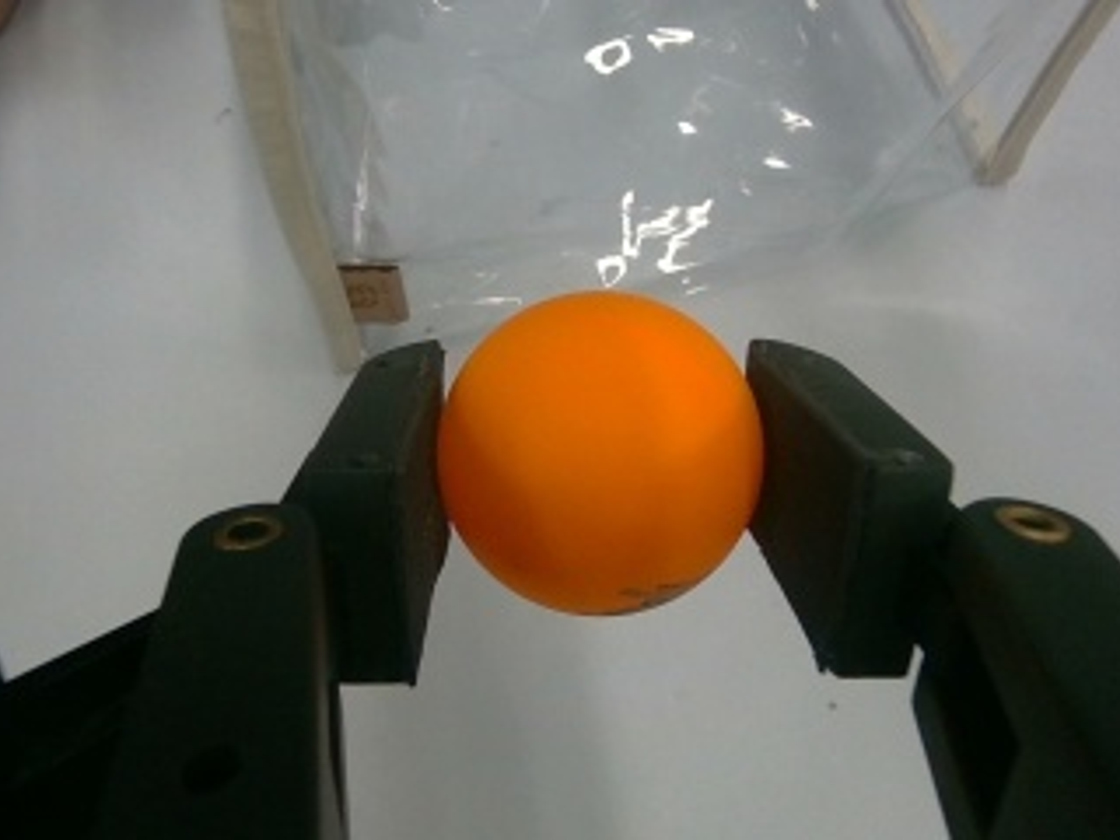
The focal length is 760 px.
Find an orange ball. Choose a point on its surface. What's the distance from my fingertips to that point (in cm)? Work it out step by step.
Where the fingertips would meet: pixel (601, 463), depth ≈ 11.2 cm
Orange ball: pixel (600, 453), depth ≈ 8.8 cm
Forward = object depth - fingertip depth = 8.8 - 11.2 = -2.4 cm
Right of the fingertips ≈ -0.2 cm
Down from the fingertips ≈ -0.3 cm
Straight-line distance = √(forward² + right² + down²) = √((-2.4)² + (-0.2)² + (-0.3)²) = 2.4 cm
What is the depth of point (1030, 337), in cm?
25.6
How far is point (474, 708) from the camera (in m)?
0.241
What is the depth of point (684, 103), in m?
0.286
